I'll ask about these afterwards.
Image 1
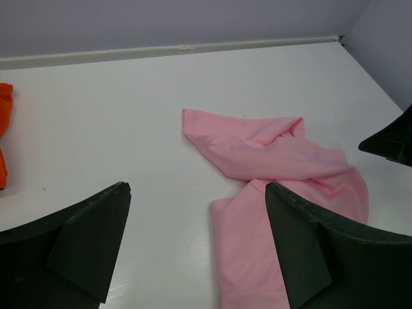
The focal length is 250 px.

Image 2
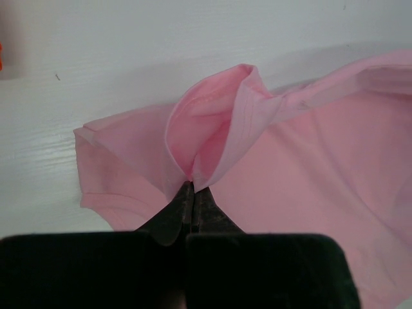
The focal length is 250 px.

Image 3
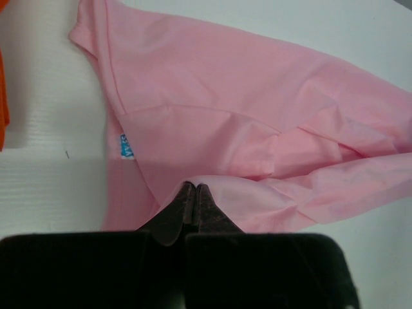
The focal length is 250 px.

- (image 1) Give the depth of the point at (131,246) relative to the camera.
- 33.3 cm.
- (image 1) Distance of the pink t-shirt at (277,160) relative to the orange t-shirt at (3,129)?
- 42.2 cm.
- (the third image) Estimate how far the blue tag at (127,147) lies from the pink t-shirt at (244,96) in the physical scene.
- 12.7 cm.
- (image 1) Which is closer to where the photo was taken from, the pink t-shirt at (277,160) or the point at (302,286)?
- The point at (302,286).
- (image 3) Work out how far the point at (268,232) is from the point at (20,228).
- 23.1 cm.
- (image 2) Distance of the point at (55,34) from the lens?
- 24.2 cm.
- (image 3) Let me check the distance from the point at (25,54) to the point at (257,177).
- 23.2 cm.
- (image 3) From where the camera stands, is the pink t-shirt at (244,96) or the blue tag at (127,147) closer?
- The blue tag.
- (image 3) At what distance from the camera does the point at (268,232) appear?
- 28.2 cm.
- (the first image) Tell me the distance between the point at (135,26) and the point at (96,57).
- 10.1 cm.
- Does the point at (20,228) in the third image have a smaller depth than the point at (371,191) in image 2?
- Yes.
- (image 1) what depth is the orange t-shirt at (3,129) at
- 36.1 cm.
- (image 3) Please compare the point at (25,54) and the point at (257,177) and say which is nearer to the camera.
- The point at (25,54).
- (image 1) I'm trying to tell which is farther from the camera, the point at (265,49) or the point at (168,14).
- The point at (265,49).
